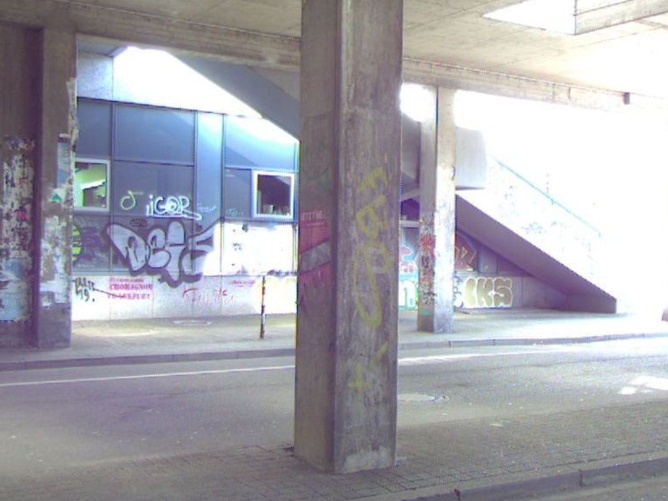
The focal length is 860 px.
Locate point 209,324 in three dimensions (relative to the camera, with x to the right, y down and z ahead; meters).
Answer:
(-2.22, 1.26, 15.35)

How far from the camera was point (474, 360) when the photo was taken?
11.6m

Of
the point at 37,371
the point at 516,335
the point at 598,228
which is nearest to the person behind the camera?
the point at 37,371

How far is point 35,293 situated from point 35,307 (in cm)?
20

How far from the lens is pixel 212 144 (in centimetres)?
1755

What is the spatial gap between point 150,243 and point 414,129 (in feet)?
18.3

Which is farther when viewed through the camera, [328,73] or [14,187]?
[14,187]

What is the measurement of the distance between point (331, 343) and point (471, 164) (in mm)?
12548

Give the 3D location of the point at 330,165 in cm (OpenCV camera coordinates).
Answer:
(-2, -50, 521)

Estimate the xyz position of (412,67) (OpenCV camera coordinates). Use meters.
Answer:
(1.44, -3.22, 15.64)

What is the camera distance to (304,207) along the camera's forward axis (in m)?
5.45

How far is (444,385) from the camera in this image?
912cm

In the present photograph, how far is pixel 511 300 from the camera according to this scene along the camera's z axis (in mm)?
21607

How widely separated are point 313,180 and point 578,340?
10.5 m

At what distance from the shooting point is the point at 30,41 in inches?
485

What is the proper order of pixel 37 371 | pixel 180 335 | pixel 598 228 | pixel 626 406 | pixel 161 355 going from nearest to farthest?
pixel 626 406 → pixel 37 371 → pixel 161 355 → pixel 180 335 → pixel 598 228

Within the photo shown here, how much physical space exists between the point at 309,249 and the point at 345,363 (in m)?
0.71

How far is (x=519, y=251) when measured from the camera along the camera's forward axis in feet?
68.4

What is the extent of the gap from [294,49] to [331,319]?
168 centimetres

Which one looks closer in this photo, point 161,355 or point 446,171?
point 161,355

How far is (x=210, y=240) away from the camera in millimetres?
17487

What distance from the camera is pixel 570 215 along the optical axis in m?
20.3

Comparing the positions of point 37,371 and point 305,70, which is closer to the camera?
point 305,70
